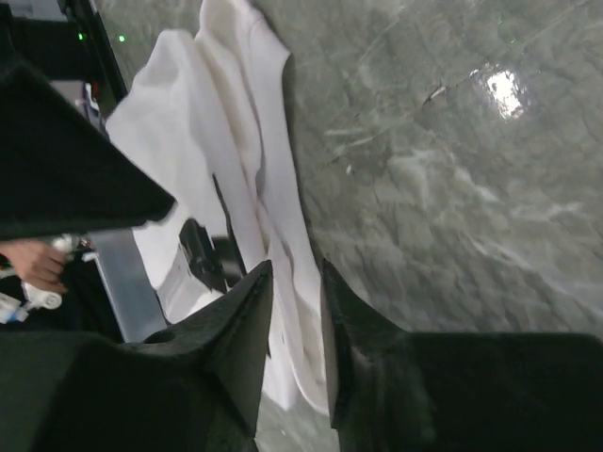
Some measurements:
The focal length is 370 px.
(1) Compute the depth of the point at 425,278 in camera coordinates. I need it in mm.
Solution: Its depth is about 160 mm.
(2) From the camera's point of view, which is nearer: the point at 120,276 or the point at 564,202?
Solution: The point at 564,202 is nearer.
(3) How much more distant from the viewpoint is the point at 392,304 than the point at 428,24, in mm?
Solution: Approximately 49 mm.
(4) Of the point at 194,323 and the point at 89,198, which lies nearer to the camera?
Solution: That's the point at 194,323.
